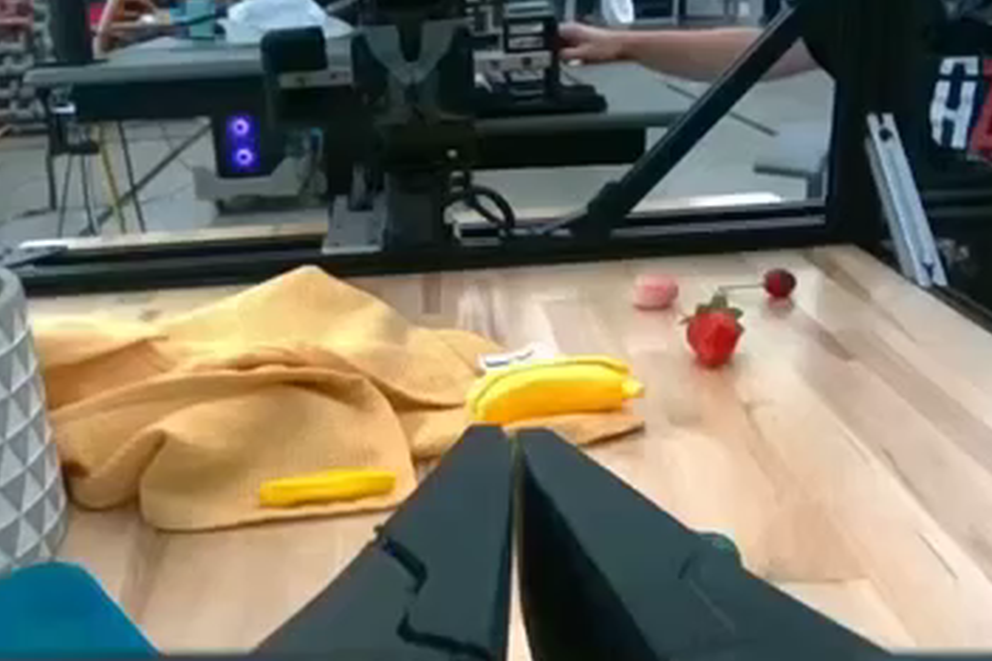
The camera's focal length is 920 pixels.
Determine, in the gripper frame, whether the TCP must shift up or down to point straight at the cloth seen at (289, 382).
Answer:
down
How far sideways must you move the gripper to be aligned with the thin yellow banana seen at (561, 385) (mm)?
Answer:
right by 58 mm
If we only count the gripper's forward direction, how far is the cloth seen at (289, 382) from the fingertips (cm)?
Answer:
33.0 cm
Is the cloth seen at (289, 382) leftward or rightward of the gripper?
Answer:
left
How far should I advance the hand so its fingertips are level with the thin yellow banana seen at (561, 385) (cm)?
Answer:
33.3 cm
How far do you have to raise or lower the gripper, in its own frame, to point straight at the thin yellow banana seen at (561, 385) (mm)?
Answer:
down by 144 mm
